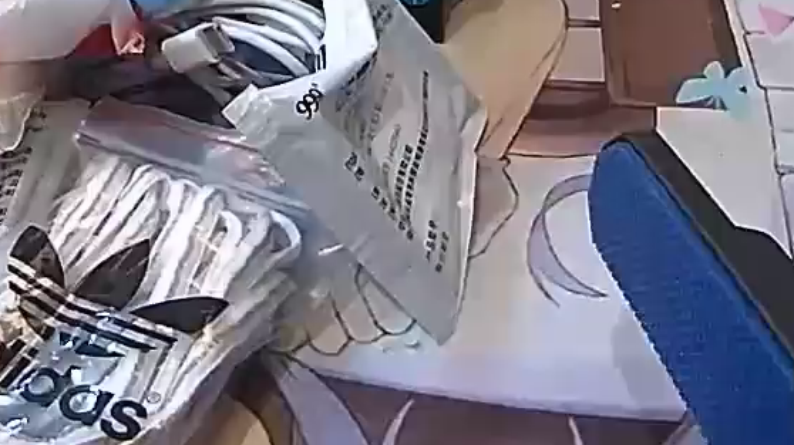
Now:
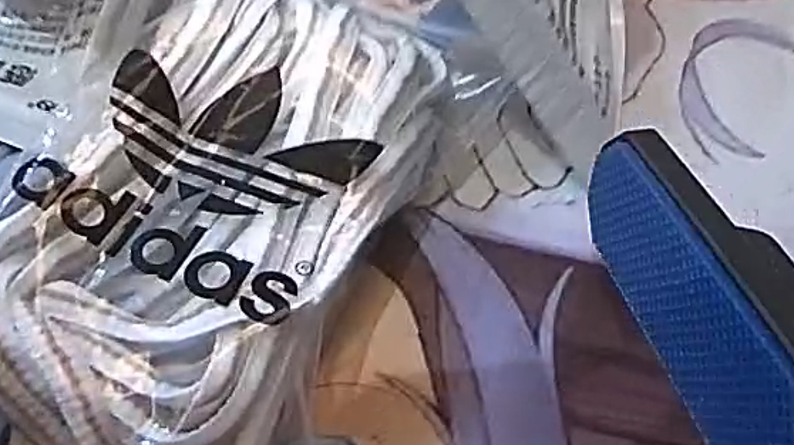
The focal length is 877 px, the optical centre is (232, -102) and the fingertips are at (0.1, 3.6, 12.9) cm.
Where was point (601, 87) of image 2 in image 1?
[435, 247]
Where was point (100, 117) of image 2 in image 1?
[2, 281]
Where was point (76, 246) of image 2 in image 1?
out of view
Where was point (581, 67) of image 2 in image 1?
[411, 232]
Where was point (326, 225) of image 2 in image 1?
[178, 365]
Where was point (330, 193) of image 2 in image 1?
[183, 340]
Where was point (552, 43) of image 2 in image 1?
[377, 214]
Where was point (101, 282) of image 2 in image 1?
out of view
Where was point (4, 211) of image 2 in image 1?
out of view
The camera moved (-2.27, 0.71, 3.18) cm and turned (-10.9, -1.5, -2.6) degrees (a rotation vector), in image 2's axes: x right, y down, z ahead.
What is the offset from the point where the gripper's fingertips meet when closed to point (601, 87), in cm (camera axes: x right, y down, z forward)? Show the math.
In image 1: (435, 247)
Lens distortion: too large to triangulate
Estimated depth ≈ 14.5 cm
Right of the camera ≈ 6.6 cm
Down from the camera ≈ 3.4 cm
From the fingertips = (right, down, depth) − fingertips = (6.6, 3.4, 14.5) − (0.1, 3.6, 12.9) = (6.5, -0.2, 1.6) cm
Is that point where the fingertips would close? no
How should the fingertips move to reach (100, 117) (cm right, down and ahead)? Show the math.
In image 1: (2, 281)
Lens distortion: too large to triangulate
Estimated depth ≈ 13.5 cm
Right of the camera = (x − centre x) × depth / focal length = (100 − 232) × 13.5 / 877 = -2.0 cm
Down from the camera = (y − centre y) × depth / focal length = (117 − (-102)) × 13.5 / 877 = 3.4 cm
From the fingertips = (right, down, depth) − fingertips = (-2.0, 3.4, 13.5) − (0.1, 3.6, 12.9) = (-2.1, -0.2, 0.6) cm
Is that point where the fingertips would close? maybe
